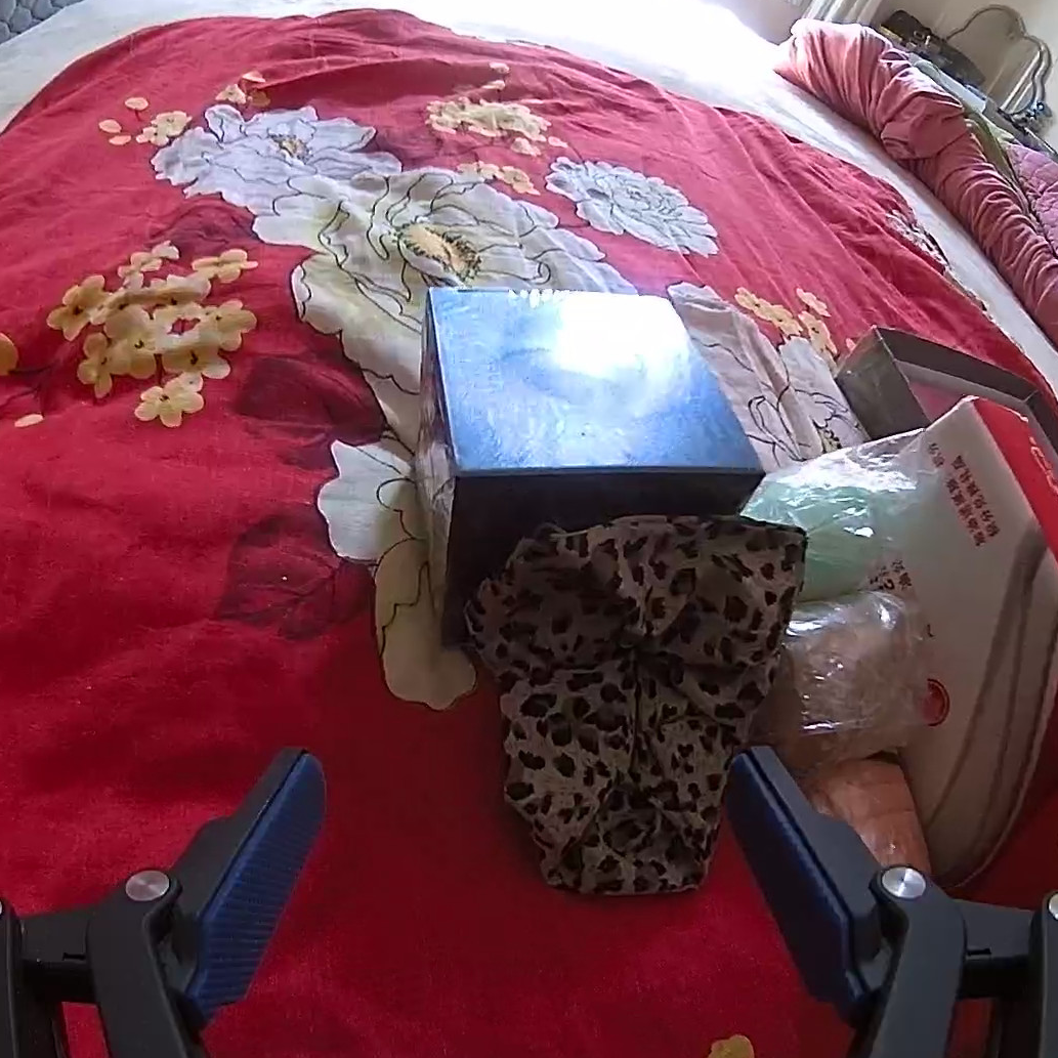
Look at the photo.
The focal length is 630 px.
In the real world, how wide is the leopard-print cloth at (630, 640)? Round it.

Best guess: 7 centimetres.

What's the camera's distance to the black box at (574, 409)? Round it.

14 centimetres, roughly.

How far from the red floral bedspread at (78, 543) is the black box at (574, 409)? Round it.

Close to 14 centimetres.

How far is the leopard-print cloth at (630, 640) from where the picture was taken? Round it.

I'd say 15 centimetres.

